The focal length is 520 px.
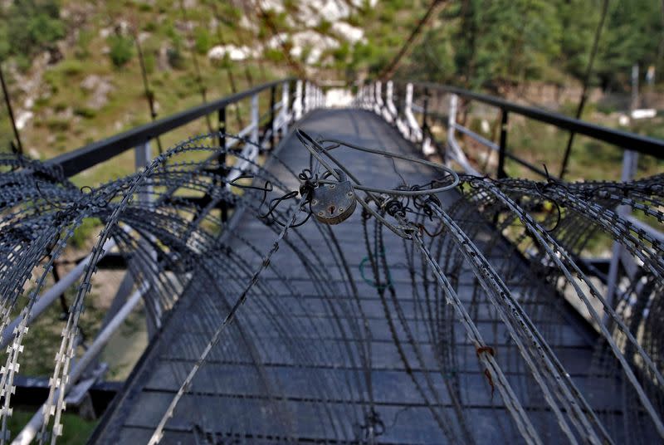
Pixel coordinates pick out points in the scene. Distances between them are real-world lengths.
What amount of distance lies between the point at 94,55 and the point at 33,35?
3.22 metres

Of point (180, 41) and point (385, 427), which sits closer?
point (385, 427)

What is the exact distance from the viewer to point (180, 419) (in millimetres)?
1837

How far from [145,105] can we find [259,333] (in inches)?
1119

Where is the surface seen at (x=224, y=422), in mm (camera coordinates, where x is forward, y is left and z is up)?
(1787, 368, -686)

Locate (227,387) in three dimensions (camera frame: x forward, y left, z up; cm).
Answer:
(196, 39, -62)

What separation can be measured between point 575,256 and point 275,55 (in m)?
28.2

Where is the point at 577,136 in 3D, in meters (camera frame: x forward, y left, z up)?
(27.22, -12.78, 4.48)

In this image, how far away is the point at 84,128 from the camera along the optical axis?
26.9m

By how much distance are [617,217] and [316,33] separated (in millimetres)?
34106

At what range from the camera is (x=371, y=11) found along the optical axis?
35.0 meters

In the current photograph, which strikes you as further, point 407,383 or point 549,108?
point 549,108

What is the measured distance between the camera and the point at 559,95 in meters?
31.5

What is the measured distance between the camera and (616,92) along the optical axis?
1341 inches

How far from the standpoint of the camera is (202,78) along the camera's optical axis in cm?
2812

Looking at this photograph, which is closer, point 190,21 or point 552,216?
point 552,216

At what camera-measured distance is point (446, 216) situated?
46.0 inches

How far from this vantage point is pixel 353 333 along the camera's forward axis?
1800mm

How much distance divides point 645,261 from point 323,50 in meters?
32.7

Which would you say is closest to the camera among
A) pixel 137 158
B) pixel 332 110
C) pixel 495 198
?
pixel 495 198

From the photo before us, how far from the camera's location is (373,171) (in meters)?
4.86

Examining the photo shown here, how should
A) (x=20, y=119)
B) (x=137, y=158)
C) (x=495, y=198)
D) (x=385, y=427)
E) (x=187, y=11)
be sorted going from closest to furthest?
(x=495, y=198) → (x=385, y=427) → (x=137, y=158) → (x=20, y=119) → (x=187, y=11)

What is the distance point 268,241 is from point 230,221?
30cm
